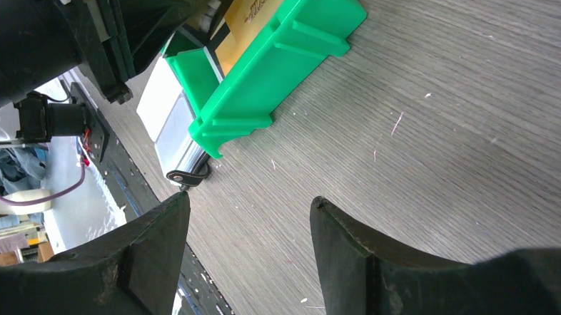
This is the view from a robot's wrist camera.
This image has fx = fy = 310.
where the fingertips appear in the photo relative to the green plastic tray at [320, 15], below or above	Below.
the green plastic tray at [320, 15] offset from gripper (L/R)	Right 4 cm.
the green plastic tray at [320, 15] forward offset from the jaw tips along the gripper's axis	11 cm.
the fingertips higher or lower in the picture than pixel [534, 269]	Higher.
